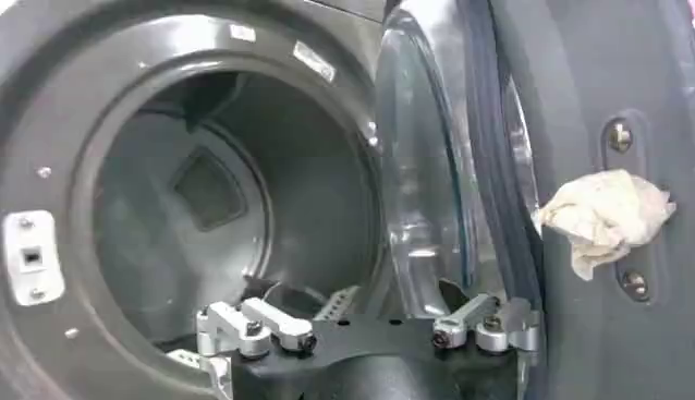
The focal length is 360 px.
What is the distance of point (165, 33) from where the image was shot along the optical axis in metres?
0.393

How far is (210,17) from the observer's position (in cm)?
43.1

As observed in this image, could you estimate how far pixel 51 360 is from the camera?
1.056ft

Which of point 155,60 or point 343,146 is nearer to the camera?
point 155,60

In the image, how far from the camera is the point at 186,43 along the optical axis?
0.407 m

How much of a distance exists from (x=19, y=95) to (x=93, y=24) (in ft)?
0.314

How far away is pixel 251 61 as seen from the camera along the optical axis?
1.510 feet

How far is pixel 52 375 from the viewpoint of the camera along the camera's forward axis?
321mm

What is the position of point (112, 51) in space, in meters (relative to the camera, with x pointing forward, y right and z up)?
(0.361, -0.238, 0.150)

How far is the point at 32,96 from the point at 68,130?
0.037m

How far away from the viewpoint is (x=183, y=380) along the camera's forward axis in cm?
37.9

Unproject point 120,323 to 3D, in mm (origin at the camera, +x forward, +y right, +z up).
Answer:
(357, -229, -124)

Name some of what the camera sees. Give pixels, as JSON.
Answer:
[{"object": "crumpled rag", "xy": [604, 219]}, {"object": "drum", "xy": [207, 206]}]

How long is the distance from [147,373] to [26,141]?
0.247 meters

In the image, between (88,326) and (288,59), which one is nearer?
(88,326)

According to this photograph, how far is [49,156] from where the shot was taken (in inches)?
12.83

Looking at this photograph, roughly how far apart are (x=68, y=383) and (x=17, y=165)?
7.95 inches
